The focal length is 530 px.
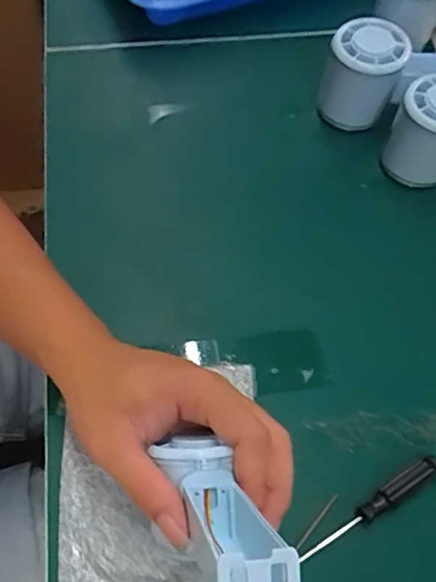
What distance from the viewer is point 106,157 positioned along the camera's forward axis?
52.7 cm

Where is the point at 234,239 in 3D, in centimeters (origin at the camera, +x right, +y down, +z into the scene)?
(1.3, -4.1, 51.6)

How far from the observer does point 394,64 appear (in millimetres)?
426

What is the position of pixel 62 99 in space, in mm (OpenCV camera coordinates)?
(-149, -172, 527)

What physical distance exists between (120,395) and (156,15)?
39.8 cm

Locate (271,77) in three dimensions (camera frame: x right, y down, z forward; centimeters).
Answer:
(4.4, -18.0, 51.3)

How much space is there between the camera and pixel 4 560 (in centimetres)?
40.5

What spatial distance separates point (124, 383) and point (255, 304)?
10.57 inches

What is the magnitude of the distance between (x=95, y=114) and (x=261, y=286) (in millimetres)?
224

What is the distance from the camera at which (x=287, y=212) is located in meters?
0.49

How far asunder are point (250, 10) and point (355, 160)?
0.614ft

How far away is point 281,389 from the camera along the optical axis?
34.3 centimetres

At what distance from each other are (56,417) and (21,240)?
11.6cm

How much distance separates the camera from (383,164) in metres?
0.45

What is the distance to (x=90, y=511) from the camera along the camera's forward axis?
0.29 meters

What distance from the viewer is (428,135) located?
40.0cm

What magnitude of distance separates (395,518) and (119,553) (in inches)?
6.80

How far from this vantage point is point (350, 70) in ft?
1.42
